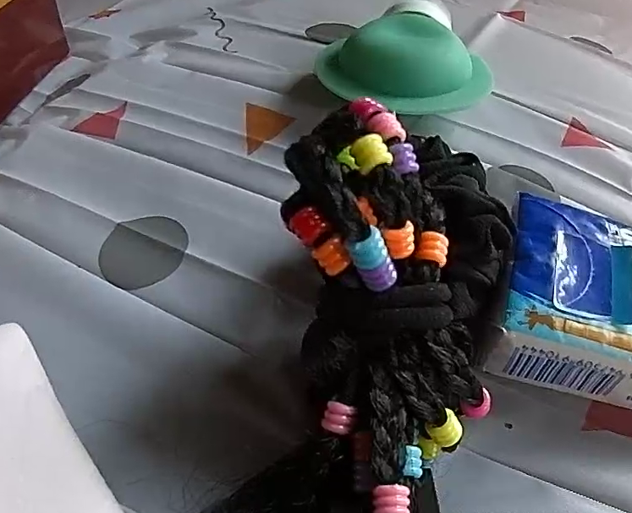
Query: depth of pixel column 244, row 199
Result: The distance from the camera to pixel column 244, row 199 is 17.9 cm.
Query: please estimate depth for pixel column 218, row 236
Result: The z-distance from the camera to pixel column 218, row 236 is 16.8 cm.
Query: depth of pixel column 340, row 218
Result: The camera sees pixel column 340, row 218 at a depth of 9.7 cm.
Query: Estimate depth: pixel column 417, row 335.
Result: The image puts pixel column 417, row 335 at a depth of 10.5 cm.
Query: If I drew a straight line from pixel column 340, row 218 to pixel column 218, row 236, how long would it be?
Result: Measured in 3D, the distance from pixel column 340, row 218 to pixel column 218, row 236 is 8.0 cm.
